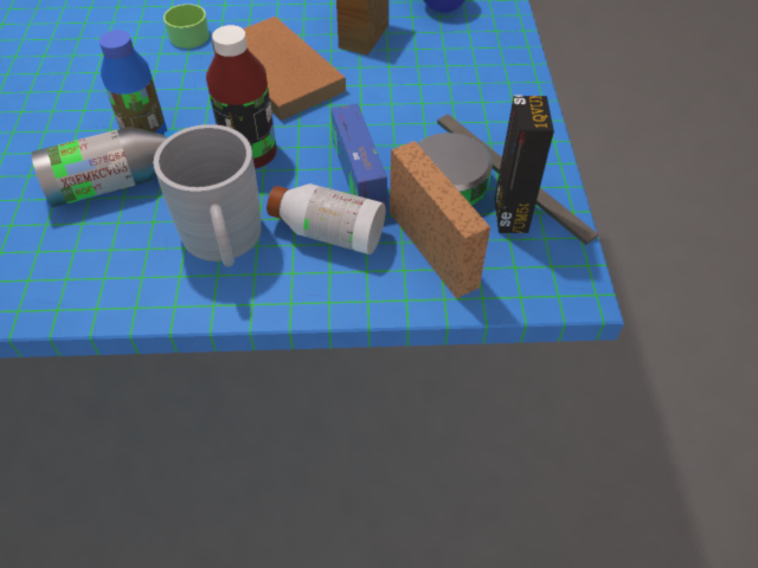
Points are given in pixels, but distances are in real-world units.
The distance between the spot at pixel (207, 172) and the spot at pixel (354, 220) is 0.16 m.
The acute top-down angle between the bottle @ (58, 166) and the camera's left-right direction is 23 deg.
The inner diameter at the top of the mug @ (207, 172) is 0.08 m.
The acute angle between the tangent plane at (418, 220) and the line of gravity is 0 deg.
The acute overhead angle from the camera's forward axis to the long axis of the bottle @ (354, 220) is 70 deg.
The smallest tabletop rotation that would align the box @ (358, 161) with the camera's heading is 16 deg.
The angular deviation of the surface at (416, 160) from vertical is 90 deg.
